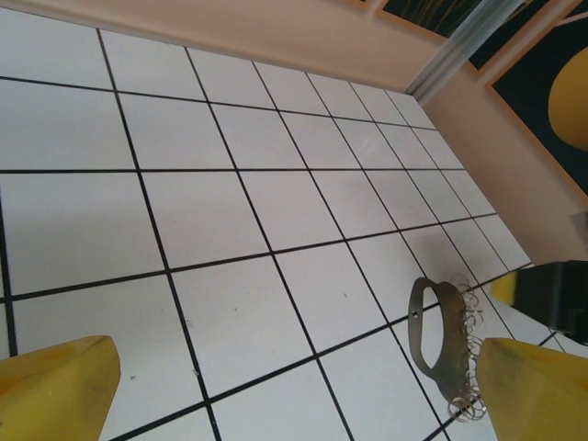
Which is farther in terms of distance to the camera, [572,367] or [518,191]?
[518,191]

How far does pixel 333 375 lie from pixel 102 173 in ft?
0.85

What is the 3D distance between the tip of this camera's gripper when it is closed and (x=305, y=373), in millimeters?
219

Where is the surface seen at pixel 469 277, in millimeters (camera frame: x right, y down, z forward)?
(241, 74, 490)

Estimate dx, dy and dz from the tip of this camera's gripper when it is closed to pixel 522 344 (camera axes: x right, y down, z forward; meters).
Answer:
(0.053, -0.006, -0.009)

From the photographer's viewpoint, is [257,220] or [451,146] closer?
[257,220]

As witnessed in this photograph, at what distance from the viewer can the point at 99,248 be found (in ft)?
0.88

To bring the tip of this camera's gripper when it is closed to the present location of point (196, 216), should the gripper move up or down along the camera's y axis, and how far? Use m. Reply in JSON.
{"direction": "up", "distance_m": 0.040}

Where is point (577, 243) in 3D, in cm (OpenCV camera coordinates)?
(48.6, 3.5, 61.2)

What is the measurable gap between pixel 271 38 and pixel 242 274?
401 millimetres

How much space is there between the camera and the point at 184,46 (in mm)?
465

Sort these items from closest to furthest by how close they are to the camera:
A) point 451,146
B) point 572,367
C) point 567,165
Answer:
point 572,367 < point 567,165 < point 451,146

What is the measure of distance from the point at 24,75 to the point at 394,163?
18.29 inches

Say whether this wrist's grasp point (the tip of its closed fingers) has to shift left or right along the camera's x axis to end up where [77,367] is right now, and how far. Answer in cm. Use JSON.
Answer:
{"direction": "left", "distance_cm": 4.8}

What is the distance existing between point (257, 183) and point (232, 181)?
0.094ft

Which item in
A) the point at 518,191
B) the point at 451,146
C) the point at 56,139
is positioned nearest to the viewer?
the point at 56,139

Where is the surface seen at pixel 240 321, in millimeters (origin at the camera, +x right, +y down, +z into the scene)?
(-42, 79, 291)

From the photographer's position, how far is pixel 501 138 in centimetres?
69.3

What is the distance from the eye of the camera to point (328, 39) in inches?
23.52

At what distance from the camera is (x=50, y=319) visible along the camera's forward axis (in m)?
0.23

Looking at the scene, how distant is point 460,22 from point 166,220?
694 mm

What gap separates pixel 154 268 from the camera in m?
0.28

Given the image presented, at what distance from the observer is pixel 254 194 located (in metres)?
0.38

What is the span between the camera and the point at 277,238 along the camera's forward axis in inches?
14.13

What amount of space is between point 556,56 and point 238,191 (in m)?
0.62

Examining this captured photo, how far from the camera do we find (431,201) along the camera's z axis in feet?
1.81

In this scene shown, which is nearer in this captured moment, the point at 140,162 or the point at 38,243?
the point at 38,243
